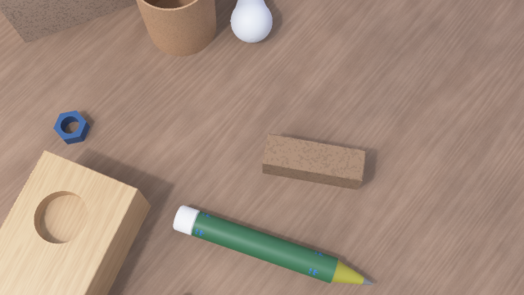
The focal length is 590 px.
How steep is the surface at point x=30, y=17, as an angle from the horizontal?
Around 90°

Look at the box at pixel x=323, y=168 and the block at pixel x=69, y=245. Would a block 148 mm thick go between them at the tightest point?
No

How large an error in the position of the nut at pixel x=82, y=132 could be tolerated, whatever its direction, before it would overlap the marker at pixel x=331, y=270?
Around 84 mm

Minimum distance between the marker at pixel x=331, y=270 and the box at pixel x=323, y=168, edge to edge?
Around 39 mm

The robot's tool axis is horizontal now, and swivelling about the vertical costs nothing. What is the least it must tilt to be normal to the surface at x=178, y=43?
Around 2°

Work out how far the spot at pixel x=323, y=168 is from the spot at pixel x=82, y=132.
Around 163 mm

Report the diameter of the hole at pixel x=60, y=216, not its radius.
Around 31 mm

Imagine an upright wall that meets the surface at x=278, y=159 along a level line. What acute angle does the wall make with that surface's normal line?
Around 0°

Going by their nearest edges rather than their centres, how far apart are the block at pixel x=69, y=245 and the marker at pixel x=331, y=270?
Around 21 mm

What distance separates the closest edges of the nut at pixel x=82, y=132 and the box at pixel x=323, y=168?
Around 122 mm

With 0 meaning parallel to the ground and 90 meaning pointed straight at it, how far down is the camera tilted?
Around 71°

